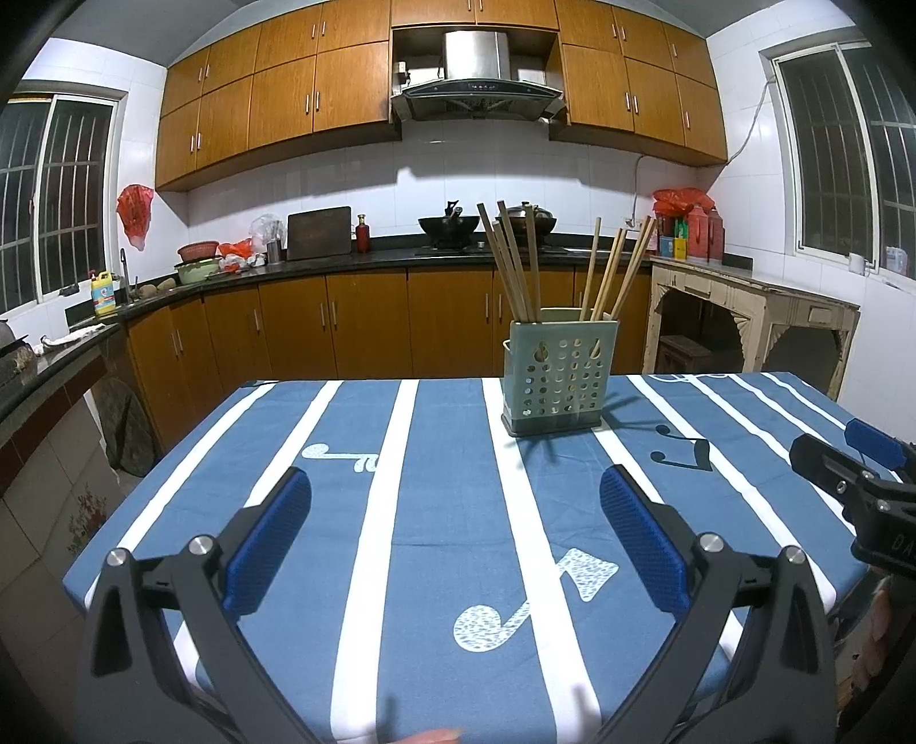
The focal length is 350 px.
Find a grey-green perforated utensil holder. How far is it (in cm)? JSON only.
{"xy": [558, 360], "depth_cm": 38.6}
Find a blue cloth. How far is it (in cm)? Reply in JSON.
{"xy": [456, 559], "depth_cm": 25.1}
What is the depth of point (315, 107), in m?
1.318
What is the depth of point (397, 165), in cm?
178.3
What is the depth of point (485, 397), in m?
0.517
